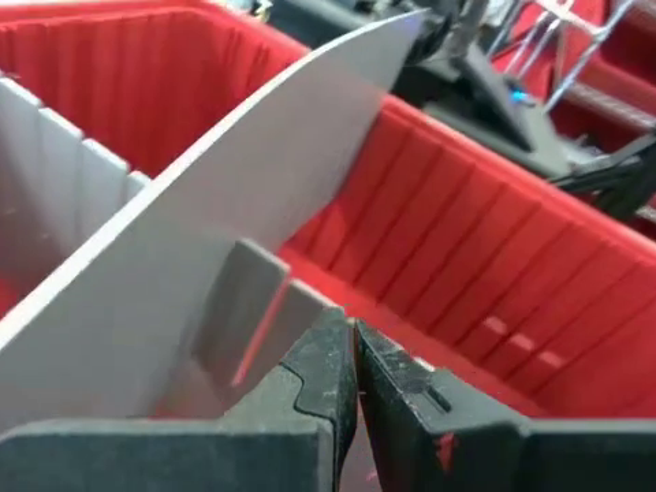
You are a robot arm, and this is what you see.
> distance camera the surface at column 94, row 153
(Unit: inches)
The depth is 8.8 in.
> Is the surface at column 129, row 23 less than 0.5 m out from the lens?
Yes
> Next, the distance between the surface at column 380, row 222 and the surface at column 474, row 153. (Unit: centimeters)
Approximately 10.3 cm.
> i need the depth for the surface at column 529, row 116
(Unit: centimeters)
It's roughly 114.6 cm from the lens.
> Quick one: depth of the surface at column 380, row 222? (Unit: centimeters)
Approximately 42.3 cm.
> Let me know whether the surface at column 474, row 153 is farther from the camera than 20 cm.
Yes
